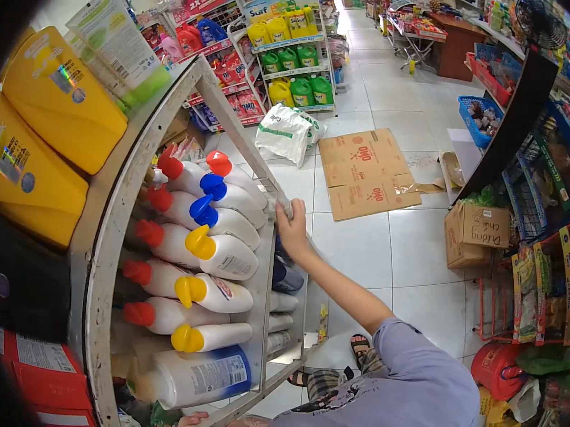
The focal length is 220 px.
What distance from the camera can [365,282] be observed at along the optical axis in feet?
3.858

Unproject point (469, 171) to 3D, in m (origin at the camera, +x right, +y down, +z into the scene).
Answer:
(1.066, -0.253, 0.916)

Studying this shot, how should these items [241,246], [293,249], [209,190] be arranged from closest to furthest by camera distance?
[209,190] → [241,246] → [293,249]

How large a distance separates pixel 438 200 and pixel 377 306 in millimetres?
1250

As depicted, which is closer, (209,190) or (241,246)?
(209,190)

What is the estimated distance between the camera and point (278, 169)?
1.691m

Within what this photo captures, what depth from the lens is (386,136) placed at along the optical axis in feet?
5.092

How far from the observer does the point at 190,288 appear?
0.233 m

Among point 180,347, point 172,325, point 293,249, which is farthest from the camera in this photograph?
point 293,249

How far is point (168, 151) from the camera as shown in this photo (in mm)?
287

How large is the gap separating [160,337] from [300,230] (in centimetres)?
29.7

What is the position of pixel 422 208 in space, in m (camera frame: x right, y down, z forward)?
(0.888, -0.038, 1.210)

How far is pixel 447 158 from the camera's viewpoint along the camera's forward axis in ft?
3.821

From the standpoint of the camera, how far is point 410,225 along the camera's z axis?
1.201 m

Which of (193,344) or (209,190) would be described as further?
(209,190)

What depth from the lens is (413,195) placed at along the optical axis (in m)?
1.267

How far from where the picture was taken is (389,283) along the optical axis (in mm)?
1124

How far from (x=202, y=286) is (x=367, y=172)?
141.2cm

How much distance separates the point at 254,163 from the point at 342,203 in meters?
1.123

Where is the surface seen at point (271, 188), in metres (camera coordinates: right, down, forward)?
(-0.028, -0.051, 0.438)

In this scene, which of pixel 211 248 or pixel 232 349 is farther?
pixel 232 349

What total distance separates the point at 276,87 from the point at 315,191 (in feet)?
3.275

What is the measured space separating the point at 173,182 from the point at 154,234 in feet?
0.317
